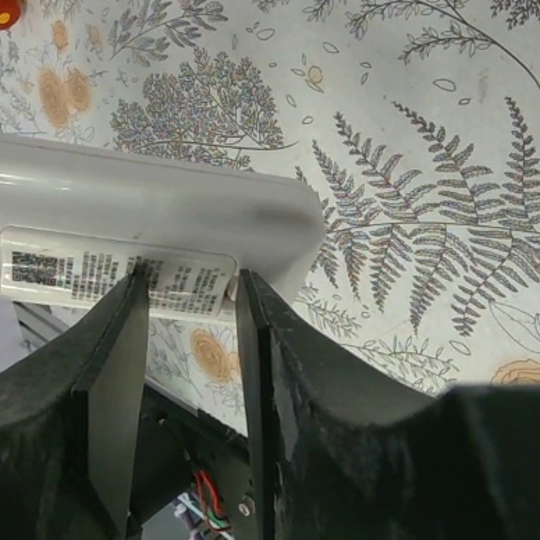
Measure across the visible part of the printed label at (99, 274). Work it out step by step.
True span ≈ 5.5 cm
Opposite edges: (1, 261), (225, 291)
Span in pixels = √((225 - 1)² + (291 - 261)²) = 226 px
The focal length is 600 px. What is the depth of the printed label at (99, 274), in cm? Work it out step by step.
Depth = focal length × true span / span in pixels = 600 × 5.5 / 226 = 14.6 cm
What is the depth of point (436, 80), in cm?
21.7
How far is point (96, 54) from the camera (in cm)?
38.4
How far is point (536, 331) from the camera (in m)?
0.220
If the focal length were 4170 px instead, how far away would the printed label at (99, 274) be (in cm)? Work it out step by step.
Depth = focal length × true span / span in pixels = 4170 × 5.5 / 226 = 101.5 cm
